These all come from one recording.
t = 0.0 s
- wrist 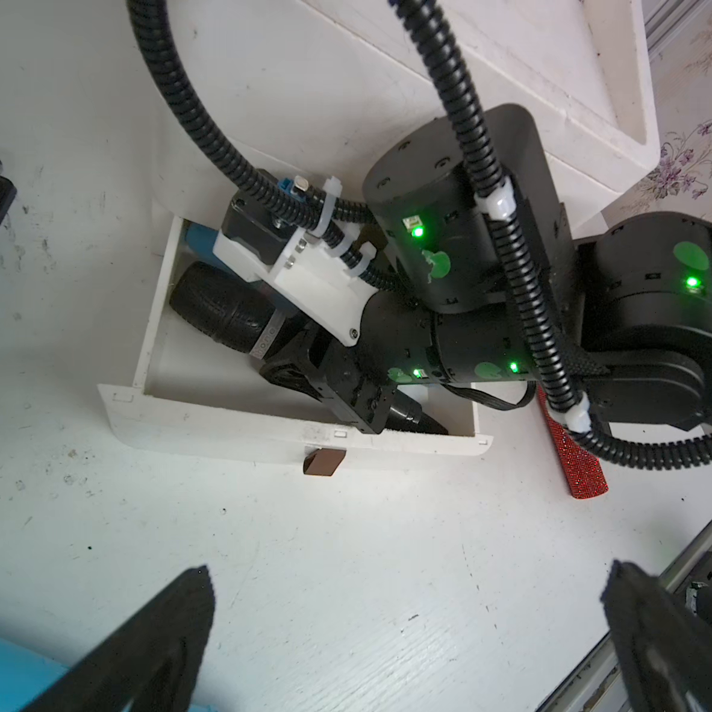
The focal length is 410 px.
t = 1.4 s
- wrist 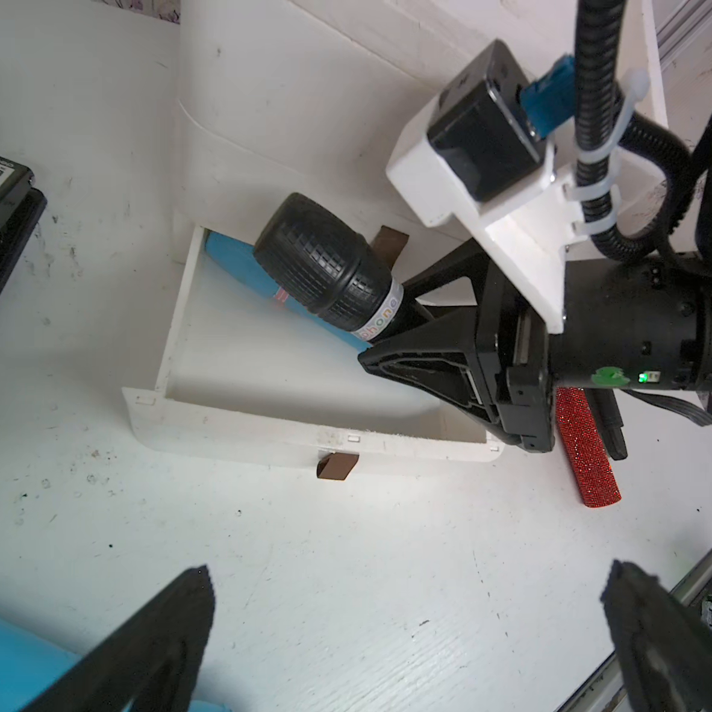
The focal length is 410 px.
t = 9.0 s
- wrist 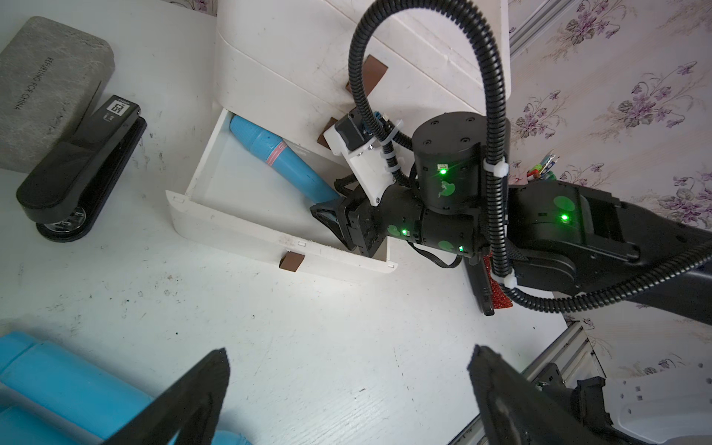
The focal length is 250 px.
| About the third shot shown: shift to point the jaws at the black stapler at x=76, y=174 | 24.2 cm to the left, 2.2 cm up |
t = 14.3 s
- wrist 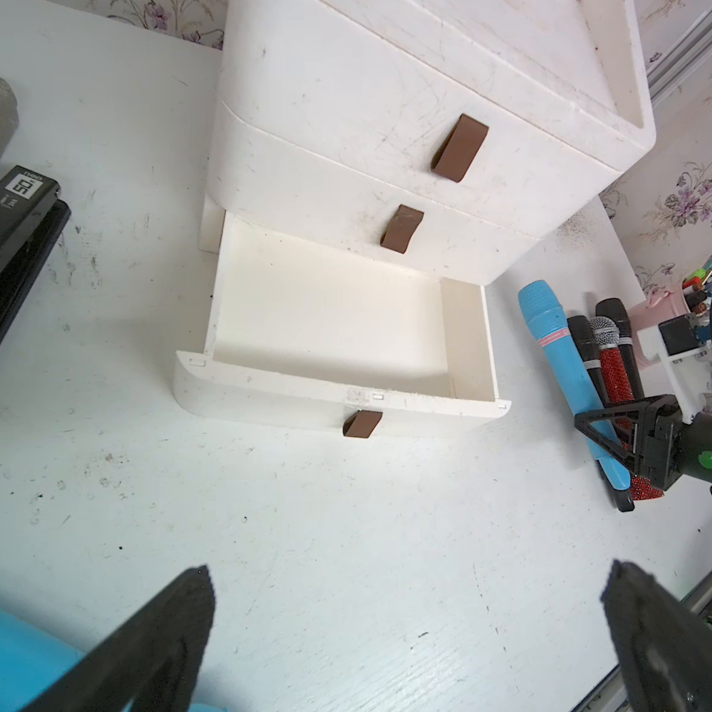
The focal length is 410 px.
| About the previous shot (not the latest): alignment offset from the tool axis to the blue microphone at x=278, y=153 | 9.5 cm to the left, 1.3 cm up |
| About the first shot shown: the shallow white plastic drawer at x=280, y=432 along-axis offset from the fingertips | 14.1 cm |
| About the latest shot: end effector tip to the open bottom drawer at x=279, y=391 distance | 19.8 cm |
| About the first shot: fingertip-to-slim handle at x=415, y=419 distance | 21.6 cm |
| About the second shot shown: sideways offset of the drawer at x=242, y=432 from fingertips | 10.2 cm to the left |
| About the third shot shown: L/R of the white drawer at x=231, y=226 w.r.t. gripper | left |
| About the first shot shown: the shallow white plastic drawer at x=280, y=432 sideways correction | 8.2 cm to the left |
